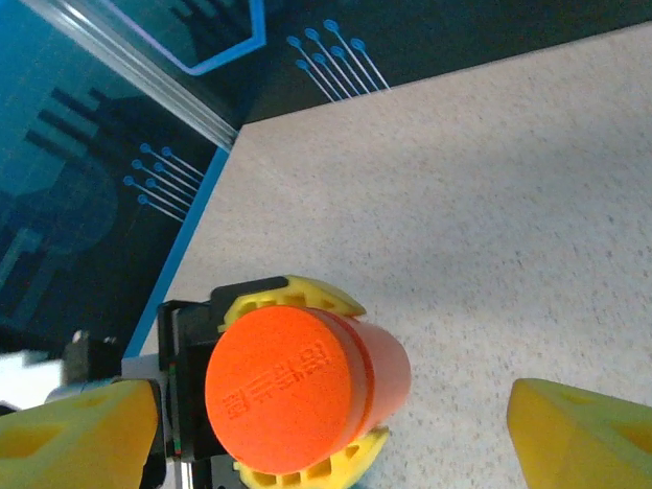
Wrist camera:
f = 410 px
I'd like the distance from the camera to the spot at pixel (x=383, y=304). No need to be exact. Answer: About 45 cm.
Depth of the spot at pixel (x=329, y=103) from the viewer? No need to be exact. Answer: I'd say 69 cm.
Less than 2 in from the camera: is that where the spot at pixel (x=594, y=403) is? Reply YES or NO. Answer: NO
